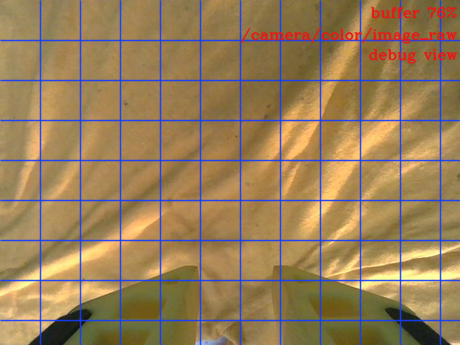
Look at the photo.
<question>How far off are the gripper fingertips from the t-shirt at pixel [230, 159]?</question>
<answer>~10.3 cm</answer>
